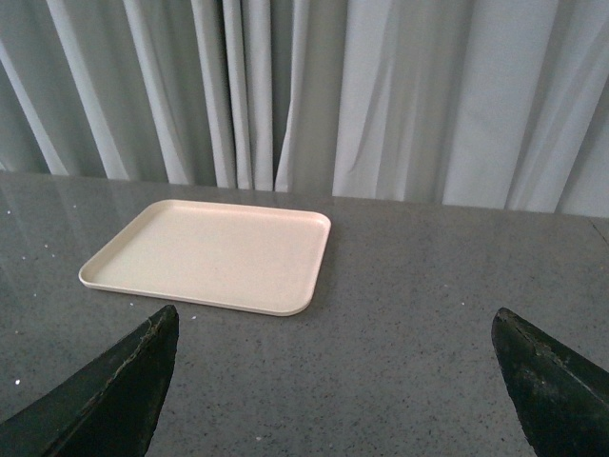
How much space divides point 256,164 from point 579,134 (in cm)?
49.6

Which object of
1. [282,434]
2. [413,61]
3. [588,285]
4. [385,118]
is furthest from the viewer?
[385,118]

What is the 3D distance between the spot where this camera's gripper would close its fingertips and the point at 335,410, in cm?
26.8

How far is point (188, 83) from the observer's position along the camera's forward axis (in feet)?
2.100

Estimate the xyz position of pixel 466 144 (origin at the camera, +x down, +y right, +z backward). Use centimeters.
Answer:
(-13.5, 24.6, -57.4)

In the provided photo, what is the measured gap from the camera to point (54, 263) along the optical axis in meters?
0.526

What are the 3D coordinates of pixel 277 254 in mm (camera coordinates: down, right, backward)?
(30, -39, -534)

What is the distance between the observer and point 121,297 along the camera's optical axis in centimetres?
46.2

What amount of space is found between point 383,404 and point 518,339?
0.919 ft

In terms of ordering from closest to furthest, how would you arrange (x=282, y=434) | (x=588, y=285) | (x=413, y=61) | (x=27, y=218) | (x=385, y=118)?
(x=282, y=434), (x=588, y=285), (x=413, y=61), (x=385, y=118), (x=27, y=218)

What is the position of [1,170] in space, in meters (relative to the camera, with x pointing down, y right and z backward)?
(-0.135, -0.659, -0.815)

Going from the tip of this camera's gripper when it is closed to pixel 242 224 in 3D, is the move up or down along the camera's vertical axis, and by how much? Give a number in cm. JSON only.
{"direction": "up", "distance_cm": 3.7}

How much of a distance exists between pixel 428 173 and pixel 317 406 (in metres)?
0.442

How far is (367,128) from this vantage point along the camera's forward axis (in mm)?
583

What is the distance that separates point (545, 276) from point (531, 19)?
0.321 m

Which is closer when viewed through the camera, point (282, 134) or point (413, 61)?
point (413, 61)

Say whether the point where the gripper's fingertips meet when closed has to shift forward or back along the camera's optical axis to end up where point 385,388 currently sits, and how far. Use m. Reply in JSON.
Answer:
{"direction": "forward", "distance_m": 0.250}

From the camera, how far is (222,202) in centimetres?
67.2

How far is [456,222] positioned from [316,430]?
0.415m

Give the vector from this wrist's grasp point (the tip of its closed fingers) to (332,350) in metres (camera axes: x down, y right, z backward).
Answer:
(0.098, 0.020, -0.288)

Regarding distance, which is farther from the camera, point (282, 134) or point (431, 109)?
point (282, 134)

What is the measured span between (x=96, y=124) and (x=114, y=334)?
1.489 ft

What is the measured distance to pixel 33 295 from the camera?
18.42 inches

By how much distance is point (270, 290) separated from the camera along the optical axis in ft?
1.535

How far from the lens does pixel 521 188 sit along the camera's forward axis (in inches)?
23.39

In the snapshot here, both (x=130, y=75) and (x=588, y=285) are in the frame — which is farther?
(x=130, y=75)

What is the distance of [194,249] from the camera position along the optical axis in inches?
21.52
